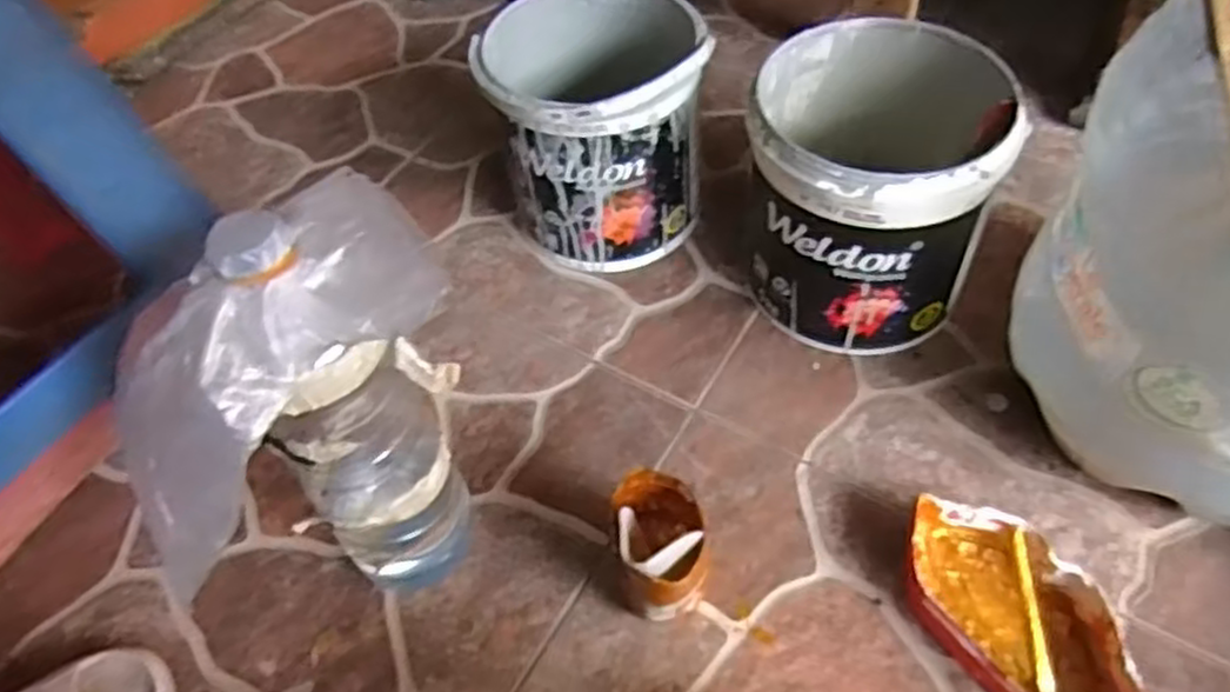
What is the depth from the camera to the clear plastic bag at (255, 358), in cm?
38.3
